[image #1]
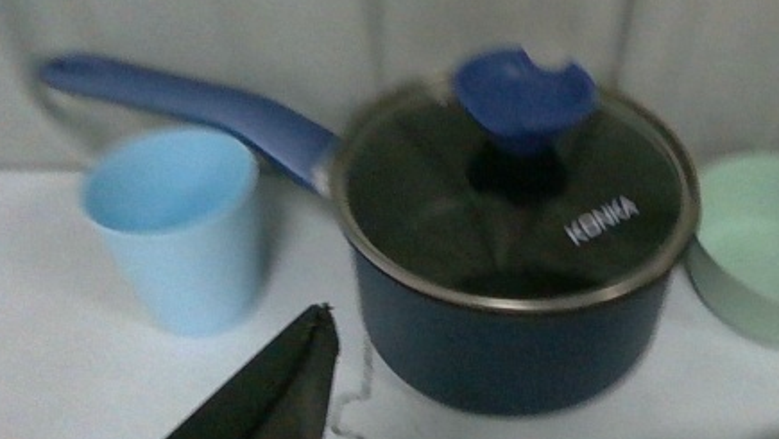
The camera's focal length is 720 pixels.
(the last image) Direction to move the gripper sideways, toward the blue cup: left.
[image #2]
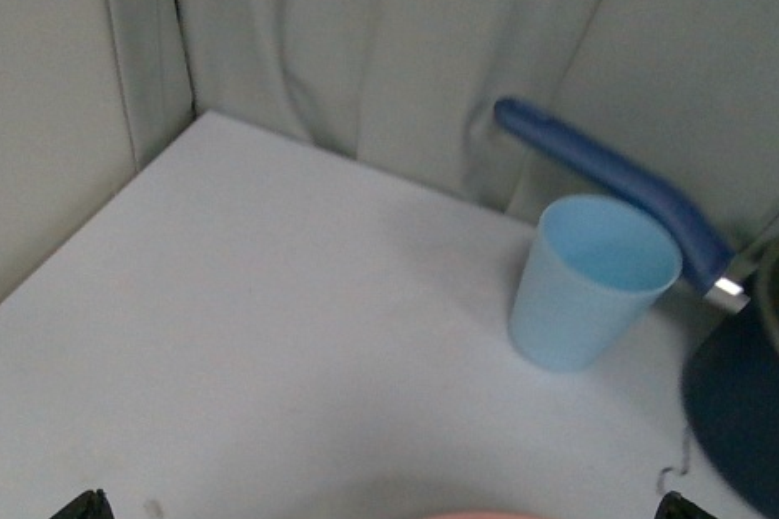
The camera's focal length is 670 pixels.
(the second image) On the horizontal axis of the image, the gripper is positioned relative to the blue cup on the left.
